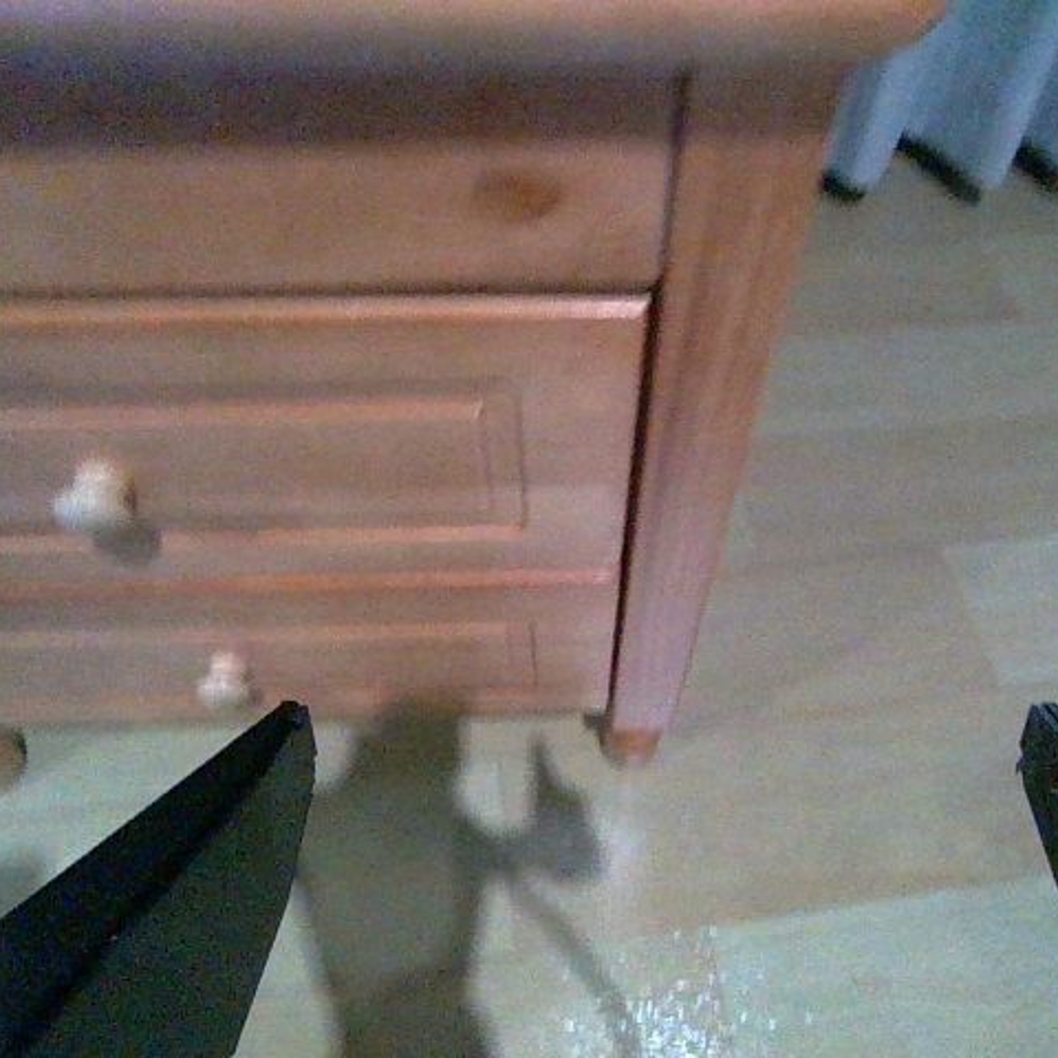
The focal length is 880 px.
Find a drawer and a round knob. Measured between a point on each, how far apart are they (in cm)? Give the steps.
Drawer: pixel (76, 181), depth ≈ 20.4 cm
Round knob: pixel (95, 505), depth ≈ 29.5 cm
Difference in the image plane ≈ 8.6 cm
Depth difference = 29.5 − 20.4 = 9.1 cm
Straight-line distance = √(difference in the image plane² + depth difference²) = √(8.6² + 9.1²) = 12.5 cm
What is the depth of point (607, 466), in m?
0.314
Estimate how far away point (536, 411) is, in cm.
28.6
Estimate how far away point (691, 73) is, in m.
0.194
